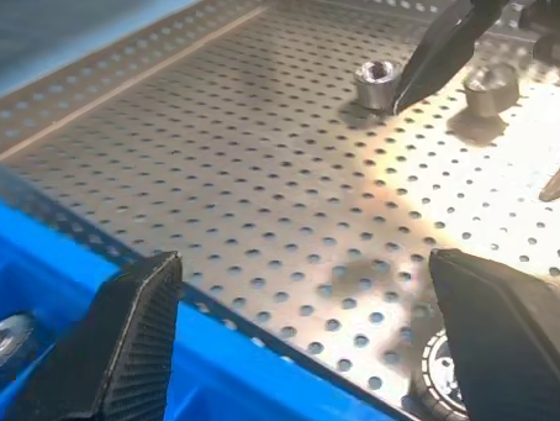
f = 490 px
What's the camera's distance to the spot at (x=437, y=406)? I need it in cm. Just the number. 18.0
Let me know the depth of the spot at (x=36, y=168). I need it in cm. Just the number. 33.1
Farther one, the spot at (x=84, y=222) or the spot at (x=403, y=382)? spot at (x=84, y=222)
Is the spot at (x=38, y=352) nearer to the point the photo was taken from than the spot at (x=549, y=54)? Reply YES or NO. YES
